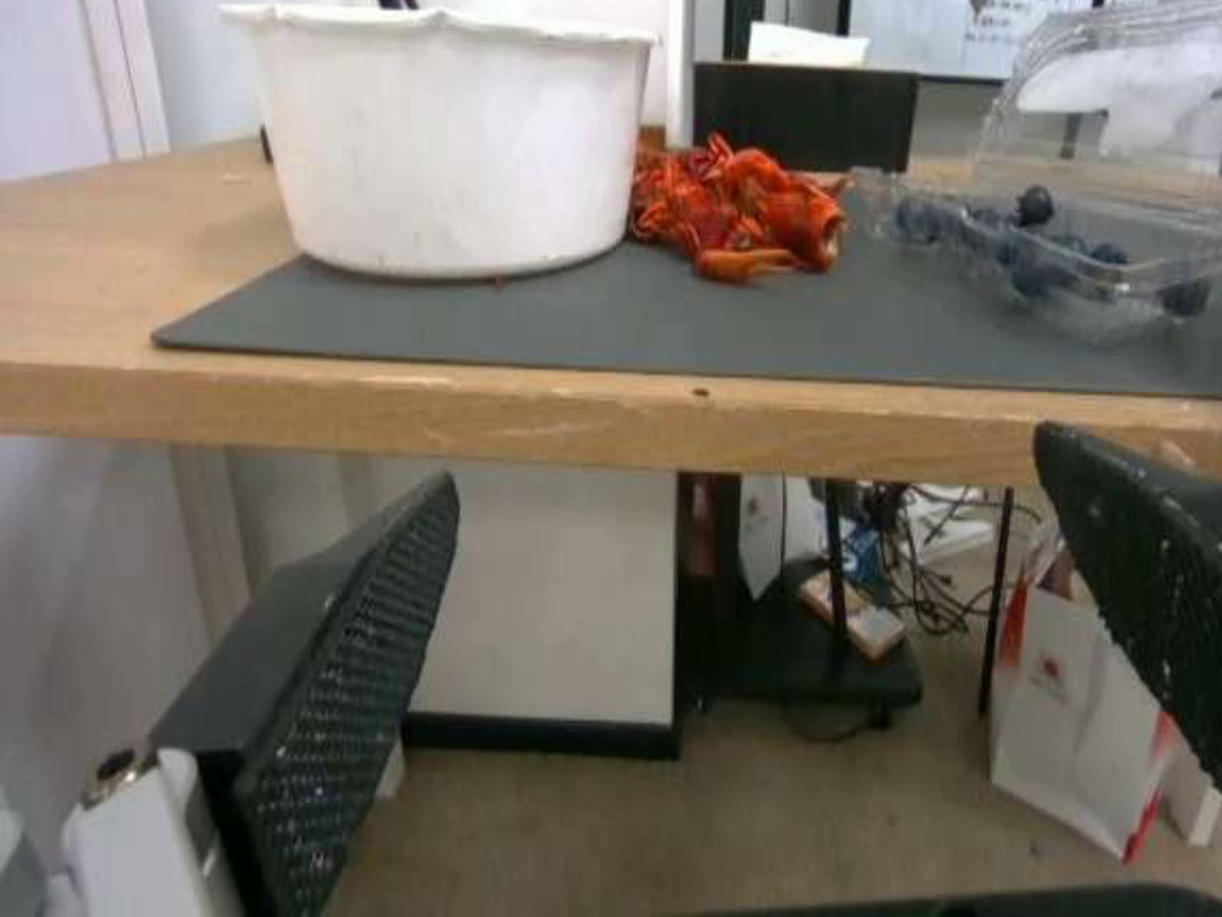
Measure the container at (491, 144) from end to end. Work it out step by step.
Actual span ≈ 17.9 cm
Endpoints: (269, 139), (634, 148)
Span in pixels = √((634 - 269)² + (148 - 139)²) = 365 px
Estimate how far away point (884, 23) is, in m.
2.37
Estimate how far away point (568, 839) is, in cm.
104.0
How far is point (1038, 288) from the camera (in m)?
0.32
